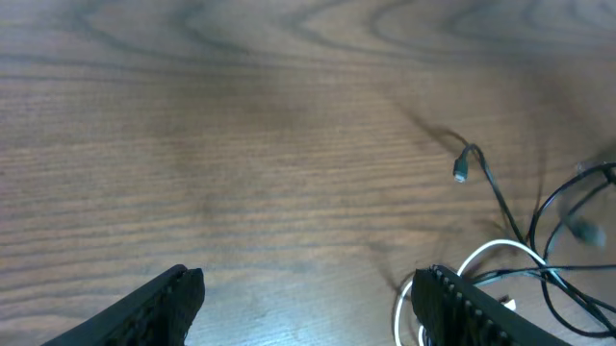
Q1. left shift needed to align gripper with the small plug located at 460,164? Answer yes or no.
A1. no

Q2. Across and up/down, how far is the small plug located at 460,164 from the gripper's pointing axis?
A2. right 16.9 centimeters, down 7.3 centimeters

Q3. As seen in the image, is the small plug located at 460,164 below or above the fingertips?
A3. above

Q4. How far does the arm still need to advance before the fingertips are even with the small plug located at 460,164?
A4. 24.8 centimeters

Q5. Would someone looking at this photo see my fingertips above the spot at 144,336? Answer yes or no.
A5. yes

